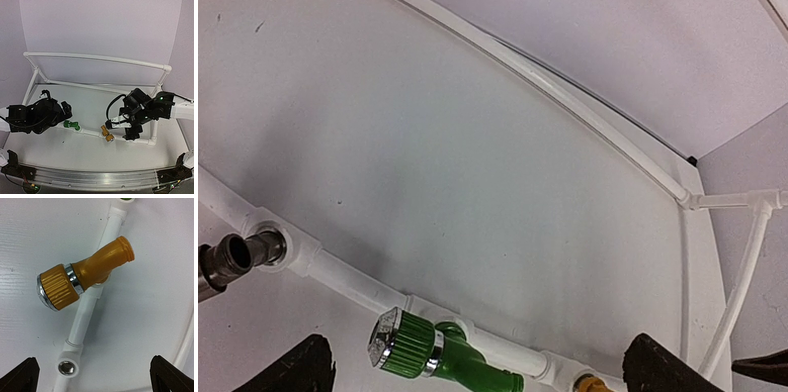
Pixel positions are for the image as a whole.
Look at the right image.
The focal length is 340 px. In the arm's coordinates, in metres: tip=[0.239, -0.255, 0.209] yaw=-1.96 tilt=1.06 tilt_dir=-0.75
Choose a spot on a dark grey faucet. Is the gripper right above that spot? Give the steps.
Dark grey faucet: pixel (212, 266)
Spot straight below the gripper: (391, 352)
Offset right in the image: about -0.099 m
Offset up in the image: about 0.028 m
Image right, in the arm's axes = (cos(yaw), sin(yaw)) = (cos(-1.96), sin(-1.96)) = (-0.379, -0.925)
Image up, in the arm's axes = (-sin(yaw), cos(yaw)) = (0.925, -0.379)
Move = offset right * image right + offset up * image up = -0.099 * (-0.379, -0.925) + 0.028 * (0.925, -0.379) = (0.063, 0.081) m
Target = tip + move = (0.239, -0.255) + (0.063, 0.081) = (0.302, -0.174) m
Length of the move = sqrt(0.063^2 + 0.081^2) = 0.103 m
Lined up (within 0.02 m)? 0.103 >= 0.02, so no
